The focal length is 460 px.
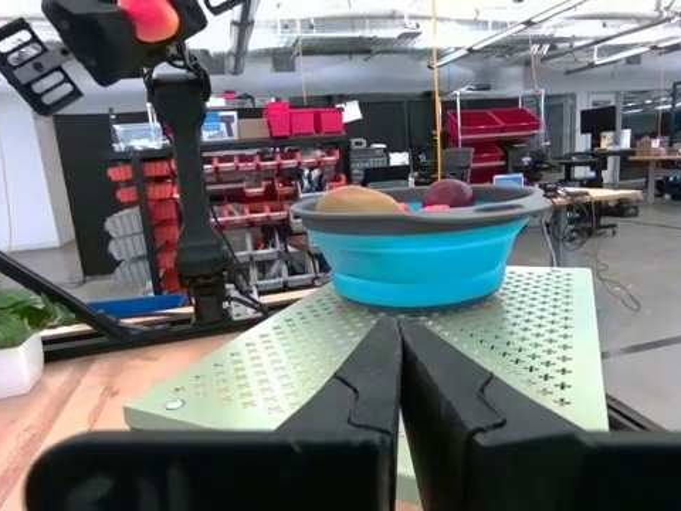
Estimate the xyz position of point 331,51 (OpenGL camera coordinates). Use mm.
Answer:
(-99, 2235, -5038)

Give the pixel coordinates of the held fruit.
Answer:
(149, 17)

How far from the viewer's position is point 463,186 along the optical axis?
1.373 feet

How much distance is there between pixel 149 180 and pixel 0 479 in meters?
2.40

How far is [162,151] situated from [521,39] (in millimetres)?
4584

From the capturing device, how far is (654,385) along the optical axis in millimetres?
2092

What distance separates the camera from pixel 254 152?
7.627ft

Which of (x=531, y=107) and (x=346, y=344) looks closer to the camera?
(x=346, y=344)

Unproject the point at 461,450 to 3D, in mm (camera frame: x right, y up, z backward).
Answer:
(16, -26, -61)

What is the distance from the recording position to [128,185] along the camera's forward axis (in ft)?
8.73

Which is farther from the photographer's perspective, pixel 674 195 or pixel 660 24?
pixel 674 195

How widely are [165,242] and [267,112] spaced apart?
1.02 meters

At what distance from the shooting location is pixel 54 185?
16.029ft

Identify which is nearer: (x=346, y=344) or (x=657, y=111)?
(x=346, y=344)

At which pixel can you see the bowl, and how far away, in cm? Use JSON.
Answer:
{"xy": [422, 256], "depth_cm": 30.3}

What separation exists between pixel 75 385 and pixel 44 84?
43.9cm

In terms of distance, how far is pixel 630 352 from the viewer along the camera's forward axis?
242.2 cm

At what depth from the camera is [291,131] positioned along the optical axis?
2.30 metres

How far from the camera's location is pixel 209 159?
230.2cm
